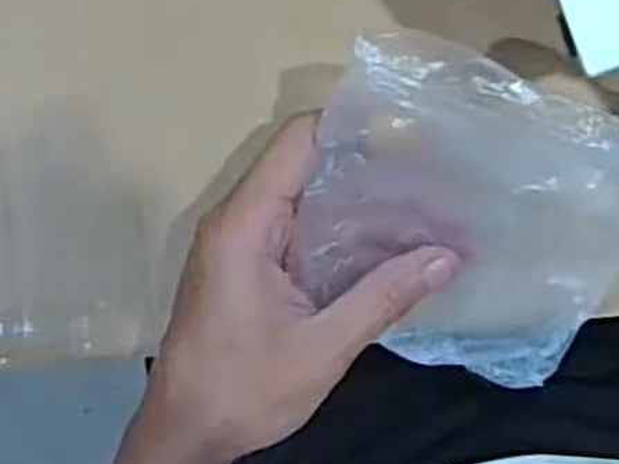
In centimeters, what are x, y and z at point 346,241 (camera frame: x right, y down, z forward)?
(1.4, 0.4, 37.1)

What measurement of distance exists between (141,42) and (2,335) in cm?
13.8

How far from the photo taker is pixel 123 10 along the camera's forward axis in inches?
16.81

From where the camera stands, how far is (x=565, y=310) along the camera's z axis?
1.248 ft

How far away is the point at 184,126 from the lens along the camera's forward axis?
16.81 inches

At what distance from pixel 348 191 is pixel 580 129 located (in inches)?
3.23

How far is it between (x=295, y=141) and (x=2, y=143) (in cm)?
15.4

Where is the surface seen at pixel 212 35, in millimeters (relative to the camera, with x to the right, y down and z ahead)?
(-41, -83, 423)

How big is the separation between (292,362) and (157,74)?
147 millimetres

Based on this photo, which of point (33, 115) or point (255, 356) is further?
point (33, 115)

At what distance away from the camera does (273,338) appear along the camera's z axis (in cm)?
35.2

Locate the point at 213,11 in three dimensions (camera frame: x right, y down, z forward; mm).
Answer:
(-40, -93, 423)

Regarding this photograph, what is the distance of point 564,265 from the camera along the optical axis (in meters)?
0.370

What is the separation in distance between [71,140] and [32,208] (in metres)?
0.034

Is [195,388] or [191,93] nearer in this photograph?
[195,388]

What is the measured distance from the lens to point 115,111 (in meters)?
0.430

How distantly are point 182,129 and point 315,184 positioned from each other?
0.092m

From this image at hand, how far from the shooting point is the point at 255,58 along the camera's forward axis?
42.2 centimetres

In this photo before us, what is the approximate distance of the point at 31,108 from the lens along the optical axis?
1.428ft

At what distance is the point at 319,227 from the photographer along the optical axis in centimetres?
36.7

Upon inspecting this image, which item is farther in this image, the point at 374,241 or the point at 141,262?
the point at 141,262
